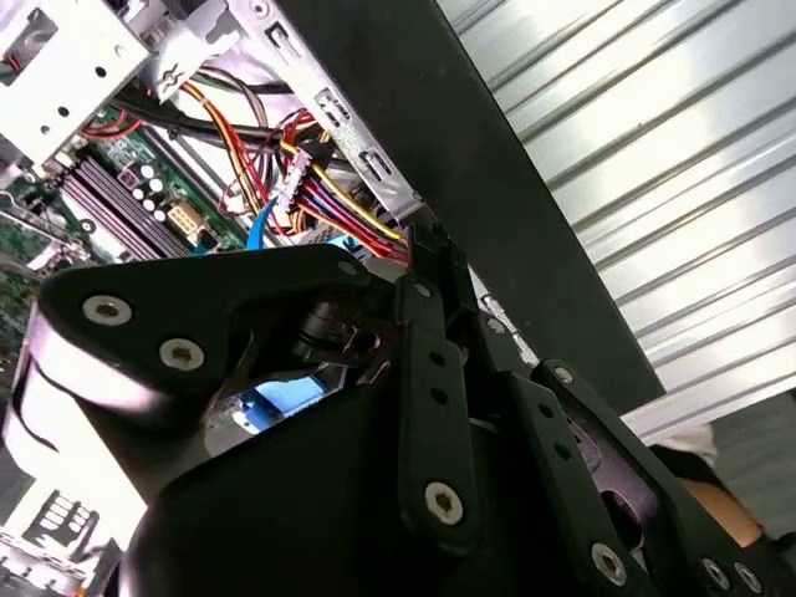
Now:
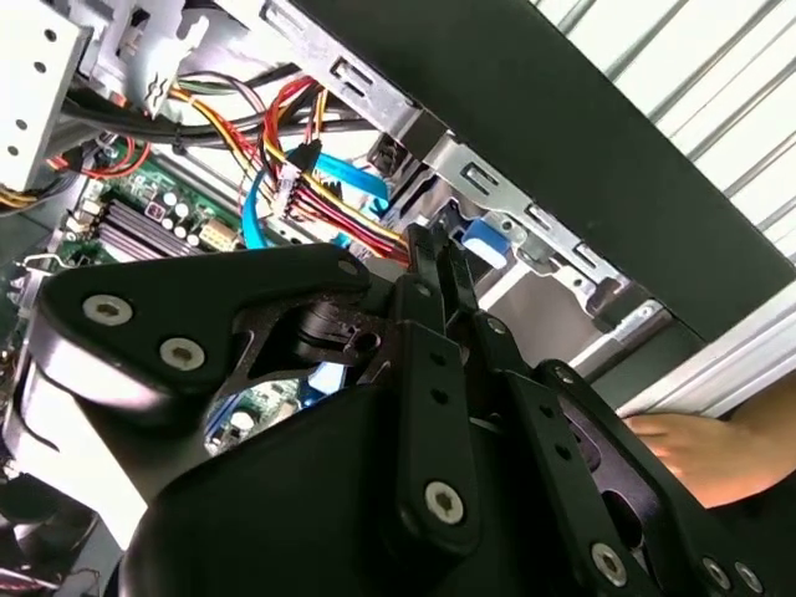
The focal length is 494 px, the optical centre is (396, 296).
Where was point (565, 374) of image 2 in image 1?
on the gripper
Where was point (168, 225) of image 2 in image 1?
[138, 196]
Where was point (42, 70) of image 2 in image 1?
[102, 74]
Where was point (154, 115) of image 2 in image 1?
[162, 100]
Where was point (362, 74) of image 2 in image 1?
[383, 163]
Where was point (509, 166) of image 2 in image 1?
[478, 263]
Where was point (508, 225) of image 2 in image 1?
hidden
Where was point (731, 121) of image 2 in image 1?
[651, 238]
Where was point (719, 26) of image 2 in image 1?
[658, 163]
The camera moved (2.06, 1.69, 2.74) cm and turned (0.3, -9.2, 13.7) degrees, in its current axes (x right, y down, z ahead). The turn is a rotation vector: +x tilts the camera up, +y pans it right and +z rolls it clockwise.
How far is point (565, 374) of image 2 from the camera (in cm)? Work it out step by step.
Match in image 1: it moves with the camera, so can't triangulate
Depth: about 12.2 cm
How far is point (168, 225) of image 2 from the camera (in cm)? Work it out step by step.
Match in image 1: (138, 196)
Lens distortion: small
Corrected for the turn = (138, 196) rotated by (-0.3, 9.2, -13.7) degrees = (217, 256)
Shift in x = 217 - 168 = 49 px
Pixels from centre = 217 - 396 = -179 px
Depth = (focal length * move right - pixels from centre * move ahead) / shift = (494 * 2.06 - (-179) * 2.74) / 49 = (1017.64 - (-490.46)) / 49 = 1508.1 / 49 = 30.8 cm
